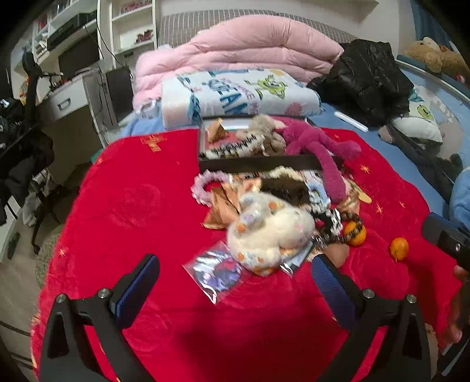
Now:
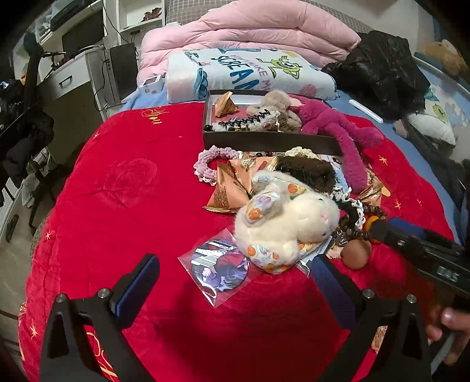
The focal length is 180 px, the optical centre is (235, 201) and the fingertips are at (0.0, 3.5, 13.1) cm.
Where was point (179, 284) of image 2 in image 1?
[185, 286]
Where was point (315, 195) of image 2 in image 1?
[292, 209]
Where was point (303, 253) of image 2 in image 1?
[285, 257]
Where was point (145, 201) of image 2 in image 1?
[151, 221]
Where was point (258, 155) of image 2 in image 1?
[246, 177]
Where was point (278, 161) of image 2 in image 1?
[262, 183]
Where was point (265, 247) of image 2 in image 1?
[252, 253]
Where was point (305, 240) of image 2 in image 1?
[286, 246]
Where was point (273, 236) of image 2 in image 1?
[257, 244]
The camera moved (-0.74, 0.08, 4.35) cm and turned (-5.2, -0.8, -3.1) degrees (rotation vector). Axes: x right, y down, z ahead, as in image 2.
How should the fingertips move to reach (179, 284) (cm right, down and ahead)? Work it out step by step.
In image 1: (185, 286)
Lens distortion: too large to triangulate
Depth ~ 15.3 cm
Right of the camera ~ -5.4 cm
Down from the camera ~ 7.9 cm
Offset = (right, down, depth) - fingertips = (-5.4, 7.9, 15.3) - (0.0, 3.5, 13.1) = (-5.4, 4.4, 2.2) cm
If I closed now, would that point be between the fingertips? no
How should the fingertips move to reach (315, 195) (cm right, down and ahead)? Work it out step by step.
In image 1: (292, 209)
Lens distortion: too large to triangulate
Depth ~ 16.5 cm
Right of the camera ~ 7.8 cm
Down from the camera ~ -0.6 cm
Offset = (right, down, depth) - fingertips = (7.8, -0.6, 16.5) - (0.0, 3.5, 13.1) = (7.8, -4.1, 3.4) cm
If I closed now, would that point be between the fingertips? no
